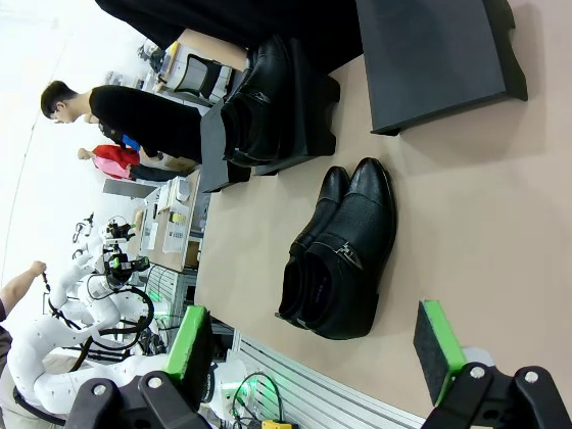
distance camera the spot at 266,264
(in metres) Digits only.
0.830
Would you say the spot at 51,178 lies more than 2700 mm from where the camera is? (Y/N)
Y
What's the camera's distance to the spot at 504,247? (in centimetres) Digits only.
36.0
